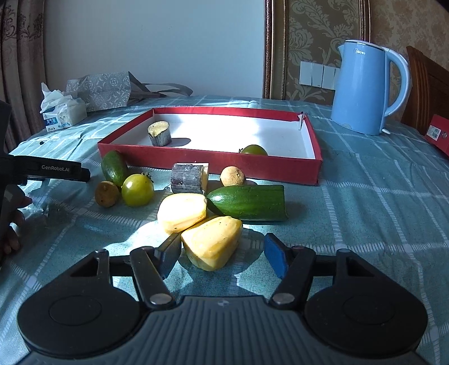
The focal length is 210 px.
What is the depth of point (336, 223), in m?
0.188
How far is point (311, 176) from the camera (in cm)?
23.1
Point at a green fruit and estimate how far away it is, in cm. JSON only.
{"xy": [137, 189], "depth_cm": 19.9}
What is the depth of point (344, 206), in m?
0.207
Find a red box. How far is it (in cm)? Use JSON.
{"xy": [215, 132], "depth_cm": 36.8}
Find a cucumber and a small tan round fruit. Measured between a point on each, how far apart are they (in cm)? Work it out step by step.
Cucumber: pixel (244, 202), depth: about 18.6 cm
Small tan round fruit: pixel (231, 175), depth: about 22.2 cm
Gap across the image: about 2.7 cm
Depth gap = 22.2 - 18.6 = 3.6 cm
Distance = sqrt(gap across the image^2 + depth gap^2) = sqrt(2.7^2 + 3.6^2) = 4.5 cm
